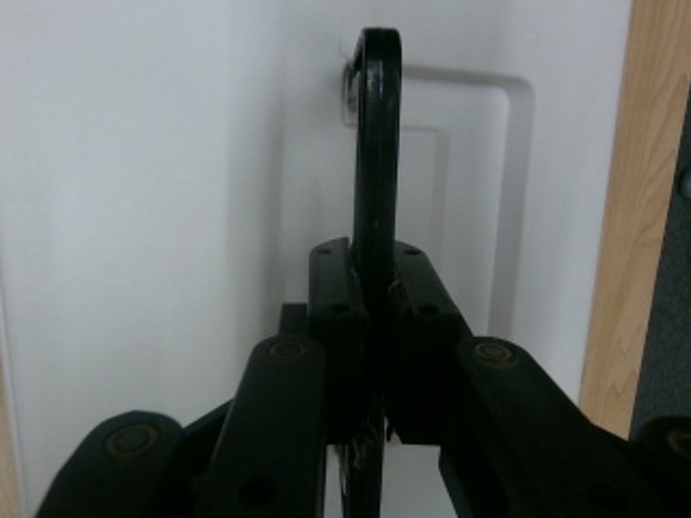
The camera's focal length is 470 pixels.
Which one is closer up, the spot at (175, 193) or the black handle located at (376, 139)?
The black handle located at (376, 139) is the nearer one.

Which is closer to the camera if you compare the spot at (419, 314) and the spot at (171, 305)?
Should be the spot at (419, 314).

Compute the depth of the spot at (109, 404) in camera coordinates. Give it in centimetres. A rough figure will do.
It's roughly 26 cm from the lens.

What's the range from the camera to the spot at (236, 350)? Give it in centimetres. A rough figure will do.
Looks like 28 cm.

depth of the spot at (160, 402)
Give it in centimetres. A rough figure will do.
27 cm or so.

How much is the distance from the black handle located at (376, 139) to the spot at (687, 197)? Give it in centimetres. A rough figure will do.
They're about 141 cm apart.

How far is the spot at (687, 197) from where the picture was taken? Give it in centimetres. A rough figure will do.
About 121 cm from the camera.

